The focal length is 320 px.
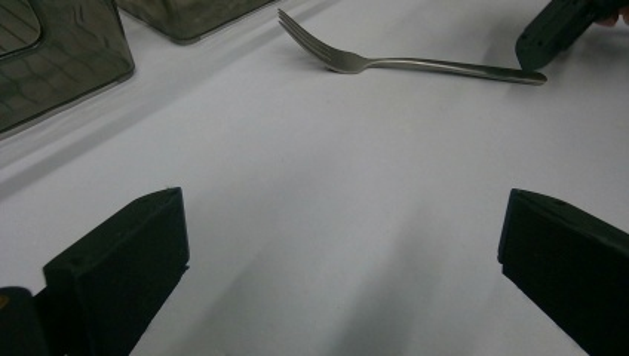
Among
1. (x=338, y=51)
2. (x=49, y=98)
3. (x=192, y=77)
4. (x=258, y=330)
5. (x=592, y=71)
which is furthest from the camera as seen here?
(x=592, y=71)

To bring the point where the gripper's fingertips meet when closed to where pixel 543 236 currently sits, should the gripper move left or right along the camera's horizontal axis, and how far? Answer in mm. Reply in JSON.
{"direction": "right", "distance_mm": 41}

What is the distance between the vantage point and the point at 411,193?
0.158 metres

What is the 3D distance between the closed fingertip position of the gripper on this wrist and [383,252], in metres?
0.039

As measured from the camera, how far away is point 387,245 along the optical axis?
140 mm

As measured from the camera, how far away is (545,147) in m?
0.192

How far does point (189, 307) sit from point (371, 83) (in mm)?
162

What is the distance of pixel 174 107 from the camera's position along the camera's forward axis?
0.560 feet

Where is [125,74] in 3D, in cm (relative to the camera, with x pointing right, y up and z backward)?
(-10.3, 5.6, -17.3)

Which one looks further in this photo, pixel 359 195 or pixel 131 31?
pixel 131 31

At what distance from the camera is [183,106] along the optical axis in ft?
0.566

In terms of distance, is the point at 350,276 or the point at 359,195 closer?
the point at 350,276

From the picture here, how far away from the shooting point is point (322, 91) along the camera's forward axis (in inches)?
7.69

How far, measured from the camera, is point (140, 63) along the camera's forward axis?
0.188 m

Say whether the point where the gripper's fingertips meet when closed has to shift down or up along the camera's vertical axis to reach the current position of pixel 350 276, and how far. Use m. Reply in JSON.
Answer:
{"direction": "down", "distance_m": 0.032}

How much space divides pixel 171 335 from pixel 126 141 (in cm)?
9.4

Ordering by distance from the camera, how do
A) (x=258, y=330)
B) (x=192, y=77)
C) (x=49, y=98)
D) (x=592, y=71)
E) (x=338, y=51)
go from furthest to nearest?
(x=592, y=71) → (x=338, y=51) → (x=192, y=77) → (x=49, y=98) → (x=258, y=330)

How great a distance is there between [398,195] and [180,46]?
16.1 centimetres

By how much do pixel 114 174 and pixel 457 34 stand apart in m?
0.263

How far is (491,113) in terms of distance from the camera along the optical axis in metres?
0.204

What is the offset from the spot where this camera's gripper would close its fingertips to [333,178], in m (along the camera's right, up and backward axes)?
(-0.001, 0.007, -0.043)

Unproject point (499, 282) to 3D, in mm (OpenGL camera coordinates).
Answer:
(79, -44, -136)

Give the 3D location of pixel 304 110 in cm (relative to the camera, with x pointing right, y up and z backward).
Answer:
(-0.6, 3.8, -18.3)

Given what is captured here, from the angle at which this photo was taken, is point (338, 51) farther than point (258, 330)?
Yes

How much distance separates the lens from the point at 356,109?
19.0cm
